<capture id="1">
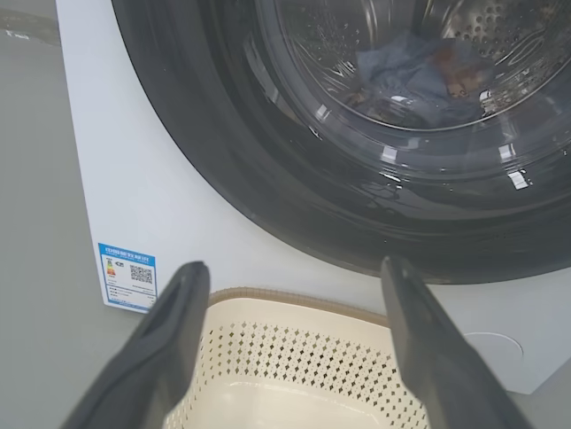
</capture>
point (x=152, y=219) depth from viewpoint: 419mm
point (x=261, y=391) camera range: 478mm
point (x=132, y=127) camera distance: 370mm
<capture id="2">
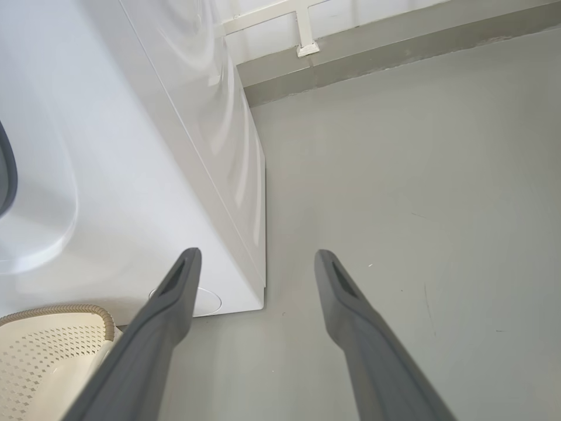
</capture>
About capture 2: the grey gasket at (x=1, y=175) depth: 244mm
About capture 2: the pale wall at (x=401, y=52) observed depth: 798mm
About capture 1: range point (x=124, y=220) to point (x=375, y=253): 240mm
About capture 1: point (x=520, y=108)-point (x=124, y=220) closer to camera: point (x=520, y=108)
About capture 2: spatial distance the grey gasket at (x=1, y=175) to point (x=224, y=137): 249mm
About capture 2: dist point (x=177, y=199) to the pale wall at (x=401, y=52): 798mm
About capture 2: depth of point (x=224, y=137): 382mm
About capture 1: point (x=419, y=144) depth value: 367mm
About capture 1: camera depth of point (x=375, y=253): 375mm
